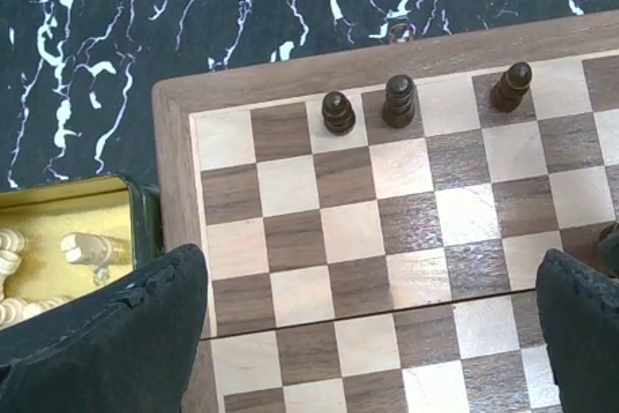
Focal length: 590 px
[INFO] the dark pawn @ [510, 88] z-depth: 28.7 cm
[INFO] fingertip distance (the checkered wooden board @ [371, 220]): 15.9 cm
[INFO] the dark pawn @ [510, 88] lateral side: right
